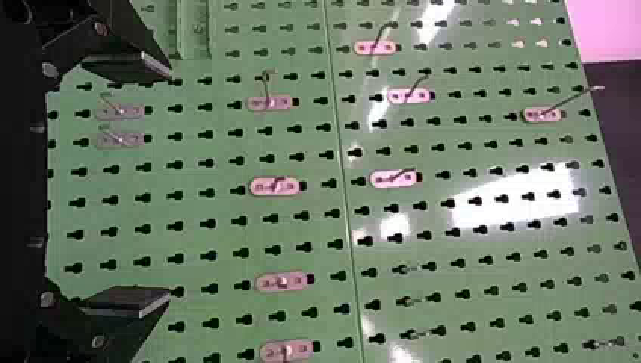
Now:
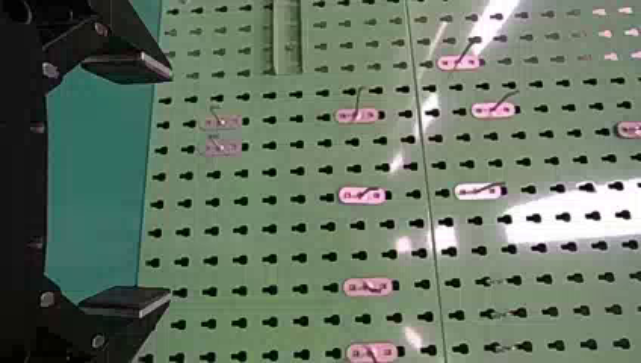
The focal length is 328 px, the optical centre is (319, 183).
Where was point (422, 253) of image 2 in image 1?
[338, 244]
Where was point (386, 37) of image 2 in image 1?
[301, 20]
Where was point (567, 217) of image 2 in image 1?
[479, 200]
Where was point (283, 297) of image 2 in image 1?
[191, 298]
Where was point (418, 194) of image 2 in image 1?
[333, 183]
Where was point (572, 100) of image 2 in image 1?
[483, 86]
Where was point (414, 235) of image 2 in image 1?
[330, 225]
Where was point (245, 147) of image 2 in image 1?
[148, 139]
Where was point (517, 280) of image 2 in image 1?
[432, 266]
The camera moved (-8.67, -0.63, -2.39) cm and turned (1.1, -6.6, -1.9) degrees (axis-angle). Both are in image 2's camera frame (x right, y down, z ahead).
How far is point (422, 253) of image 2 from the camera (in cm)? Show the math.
Match in image 1: (338, 244)
Lens distortion: small
Corrected for the turn = (338, 244) rotated by (-1.1, 6.6, 1.9) degrees = (374, 253)
Disparity in x = 374 - 422 = -48 px
Pixels from centre = 374 - 319 = 55 px
Depth = (focal length * move right - pixels from centre * move ahead) / disparity = (328 * (-8.67) - 55 * (-2.39)) / (-48) = (-2843.76 - (-131.45)) / (-48) = -2712.31 / (-48) = 56.5 cm
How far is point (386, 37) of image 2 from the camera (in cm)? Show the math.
Match in image 1: (301, 20)
Lens distortion: small
Corrected for the turn = (301, 20) rotated by (-1.1, 6.6, 1.9) degrees = (344, 28)
Disparity in x = 344 - 386 = -42 px
Pixels from centre = 344 - 319 = 25 px
Depth = (focal length * move right - pixels from centre * move ahead) / disparity = (328 * (-8.67) - 25 * (-2.39)) / (-42) = (-2843.76 - (-59.75)) / (-42) = -2784.01 / (-42) = 66.3 cm
